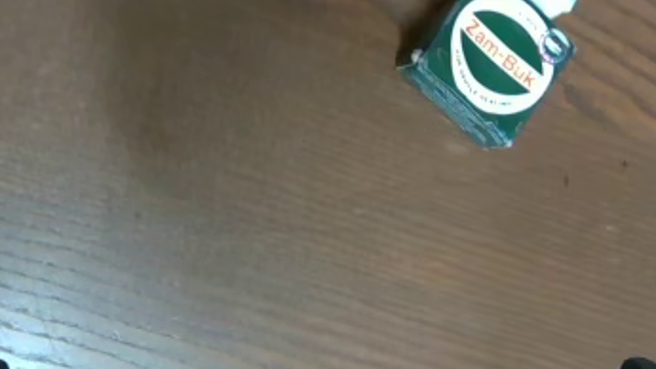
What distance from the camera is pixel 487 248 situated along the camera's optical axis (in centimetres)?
31.6

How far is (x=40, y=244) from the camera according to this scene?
0.25 m

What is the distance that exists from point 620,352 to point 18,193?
31.5 centimetres

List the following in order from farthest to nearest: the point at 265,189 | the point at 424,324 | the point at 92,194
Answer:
the point at 424,324 > the point at 265,189 > the point at 92,194

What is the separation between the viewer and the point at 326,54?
11.34 inches

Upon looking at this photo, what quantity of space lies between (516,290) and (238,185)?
0.15 metres

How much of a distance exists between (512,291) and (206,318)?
15.6 cm

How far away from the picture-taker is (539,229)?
1.066 ft

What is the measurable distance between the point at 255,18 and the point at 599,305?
235 mm

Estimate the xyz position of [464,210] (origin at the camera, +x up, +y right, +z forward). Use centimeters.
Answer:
(-1.3, 6.8, 31.2)

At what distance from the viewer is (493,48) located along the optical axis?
28.8 centimetres

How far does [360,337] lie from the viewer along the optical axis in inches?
11.68

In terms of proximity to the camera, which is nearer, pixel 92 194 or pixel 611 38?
pixel 92 194

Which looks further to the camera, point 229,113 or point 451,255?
point 451,255

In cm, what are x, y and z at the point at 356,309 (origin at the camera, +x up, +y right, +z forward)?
(-5.9, 1.3, 29.6)

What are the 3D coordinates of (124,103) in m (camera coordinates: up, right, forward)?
(0.035, -0.087, 0.262)

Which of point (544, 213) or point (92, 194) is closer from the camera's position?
point (92, 194)

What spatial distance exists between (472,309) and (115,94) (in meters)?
0.20

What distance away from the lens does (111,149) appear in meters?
0.26

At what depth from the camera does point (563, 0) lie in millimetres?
295

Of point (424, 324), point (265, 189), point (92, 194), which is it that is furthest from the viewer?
point (424, 324)

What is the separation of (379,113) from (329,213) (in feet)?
0.18

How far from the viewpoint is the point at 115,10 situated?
25.9 cm
